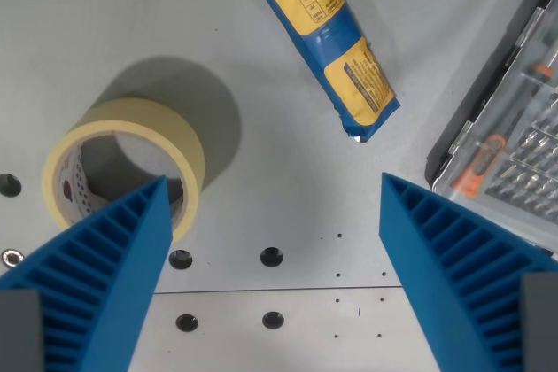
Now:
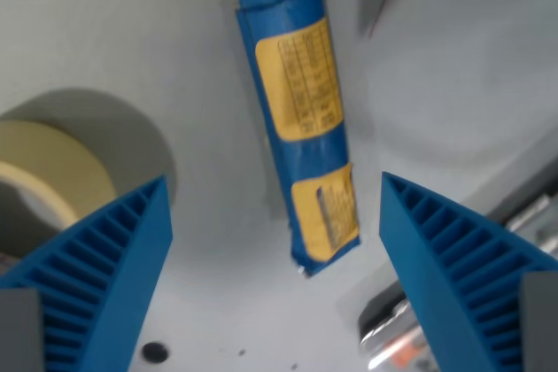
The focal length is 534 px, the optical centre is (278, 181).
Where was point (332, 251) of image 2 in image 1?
[376, 113]
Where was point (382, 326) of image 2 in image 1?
[444, 170]
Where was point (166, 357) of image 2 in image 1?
[281, 258]
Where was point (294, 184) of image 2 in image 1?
[325, 69]
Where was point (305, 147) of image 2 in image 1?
[321, 34]
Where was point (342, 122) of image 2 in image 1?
[344, 3]
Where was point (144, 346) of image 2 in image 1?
[261, 254]
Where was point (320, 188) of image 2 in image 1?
[345, 64]
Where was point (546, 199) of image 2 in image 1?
[541, 11]
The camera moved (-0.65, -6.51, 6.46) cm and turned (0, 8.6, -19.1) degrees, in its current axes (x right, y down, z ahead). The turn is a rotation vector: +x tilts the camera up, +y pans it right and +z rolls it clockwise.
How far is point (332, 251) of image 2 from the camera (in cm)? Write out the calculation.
Same point in image 1: (376, 113)
Lens distortion: small
Without the rotation = (376, 113) rotated by (0, -8.6, 19.1) degrees = (313, 136)
Shift in y = 136 - 251 = -115 px
Pixels from centre = 136 - 181 = -45 px
Depth = (focal length · move down - pixels from centre · move ahead) / shift = (534 · (-6.51) - (-45) · 6.46) / (-115) = (-3476.34 - (-290.7)) / (-115) = -3185.64 / (-115) = 27.7 cm
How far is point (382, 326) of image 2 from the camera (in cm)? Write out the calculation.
Same point in image 1: (444, 170)
Lens distortion: small
Without the rotation = (444, 170) rotated by (0, -8.6, 19.1) degrees = (356, 210)
Shift in y = 210 - 326 = -116 px
Pixels from centre = 210 - 181 = 29 px
Depth = (focal length · move down - pixels from centre · move ahead) / shift = (534 · (-6.51) - 29 · 6.46) / (-116) = (-3476.34 - 187.34) / (-116) = -3663.68 / (-116) = 31.6 cm
